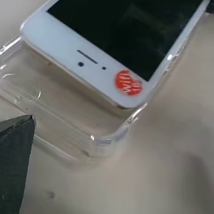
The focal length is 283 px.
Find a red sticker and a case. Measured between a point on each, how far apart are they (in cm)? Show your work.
Red sticker: pixel (128, 83), depth: about 11.1 cm
Case: pixel (64, 116), depth: about 11.0 cm
Offset across the image: about 2.8 cm
Depth offset = 11.1 - 11.0 = 0.1 cm
Total distance = sqrt(offset across the image^2 + depth offset^2) = sqrt(2.8^2 + 0.1^2) = 2.8 cm
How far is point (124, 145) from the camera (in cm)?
11.1
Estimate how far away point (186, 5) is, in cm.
13.9
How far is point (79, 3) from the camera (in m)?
0.124
